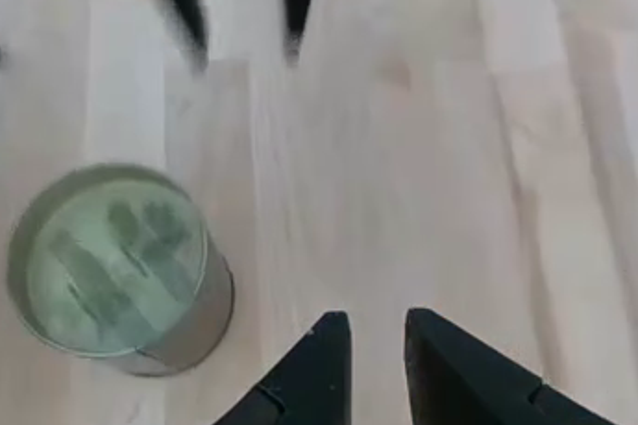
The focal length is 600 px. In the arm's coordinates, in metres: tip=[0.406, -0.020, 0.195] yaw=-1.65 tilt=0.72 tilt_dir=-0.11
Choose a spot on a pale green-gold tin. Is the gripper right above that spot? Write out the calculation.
Pale green-gold tin: pixel (121, 283)
Where the gripper would land: (328, 412)
Gap right in the picture ≈ -0.085 m
Gap up in the picture ≈ 0.042 m
Picture right, in the arm's axes = (cos(yaw), sin(yaw)) = (cos(-1.65), sin(-1.65)) = (-0.079, -0.997)
Picture up, in the arm's axes = (-sin(yaw), cos(yaw)) = (0.997, -0.079)
Move = gap right × picture right + gap up × picture up = -0.085 × (-0.079, -0.997) + 0.042 × (0.997, -0.079) = (0.049, 0.081) m
New position = tip + move = (0.406, -0.020) + (0.049, 0.081) = (0.455, 0.061) m
Length of the move = √(0.049² + 0.081²) = 0.095 m
Lined up (within 0.02 m)? 0.095 ≥ 0.02, so no
